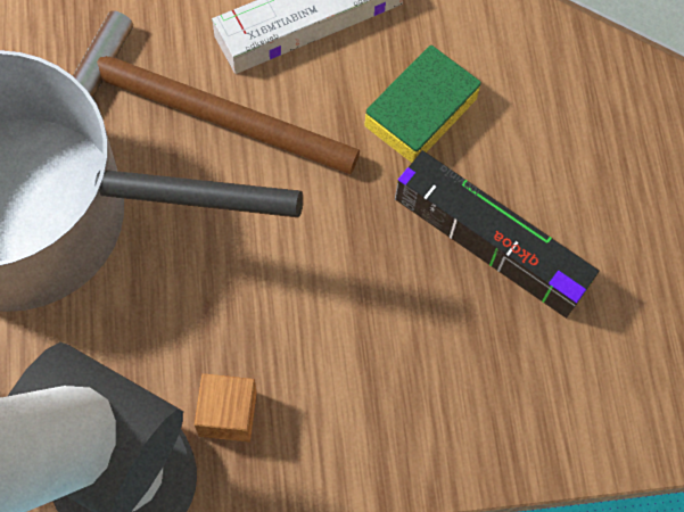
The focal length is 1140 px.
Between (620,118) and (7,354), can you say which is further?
(620,118)

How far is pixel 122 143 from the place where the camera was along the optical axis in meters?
1.073

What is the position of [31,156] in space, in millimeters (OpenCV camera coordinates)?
(-290, -93, 1061)

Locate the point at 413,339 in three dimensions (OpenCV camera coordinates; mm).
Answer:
(64, 74, 1009)

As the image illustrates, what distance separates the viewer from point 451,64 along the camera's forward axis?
107.8cm

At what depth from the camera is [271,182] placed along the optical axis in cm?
106.2

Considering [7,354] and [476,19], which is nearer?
[7,354]

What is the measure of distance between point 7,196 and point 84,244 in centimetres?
13.2

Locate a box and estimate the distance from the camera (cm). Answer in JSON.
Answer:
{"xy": [299, 17], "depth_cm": 109.1}

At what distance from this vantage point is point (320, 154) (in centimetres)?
105.0

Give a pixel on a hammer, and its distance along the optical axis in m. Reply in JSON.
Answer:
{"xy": [198, 100], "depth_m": 1.063}

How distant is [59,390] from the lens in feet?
2.396

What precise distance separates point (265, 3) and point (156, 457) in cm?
49.2

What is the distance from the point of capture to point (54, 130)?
42.18 inches

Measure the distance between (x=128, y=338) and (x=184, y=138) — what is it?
0.665 feet

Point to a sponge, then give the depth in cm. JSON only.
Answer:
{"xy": [422, 104], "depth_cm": 106.1}

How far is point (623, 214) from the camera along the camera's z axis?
3.477 ft

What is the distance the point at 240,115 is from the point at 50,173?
18.4cm

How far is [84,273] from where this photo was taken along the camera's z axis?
100.3cm
